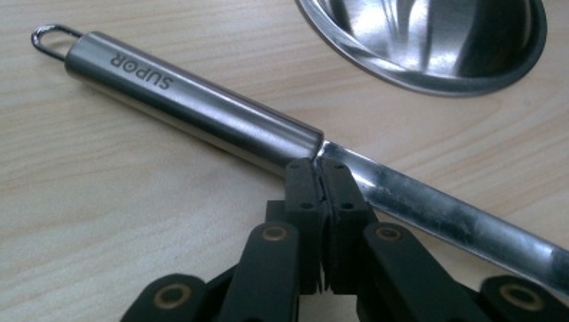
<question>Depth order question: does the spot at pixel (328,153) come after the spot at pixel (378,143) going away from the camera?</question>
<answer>Nope</answer>
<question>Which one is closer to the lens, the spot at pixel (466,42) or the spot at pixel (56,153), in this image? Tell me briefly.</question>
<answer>The spot at pixel (56,153), it seems.</answer>
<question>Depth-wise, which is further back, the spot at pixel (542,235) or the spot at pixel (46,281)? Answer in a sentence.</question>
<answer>The spot at pixel (542,235) is the farther one.</answer>
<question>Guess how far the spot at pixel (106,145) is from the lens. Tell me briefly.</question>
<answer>Approximately 11.9 centimetres.</answer>
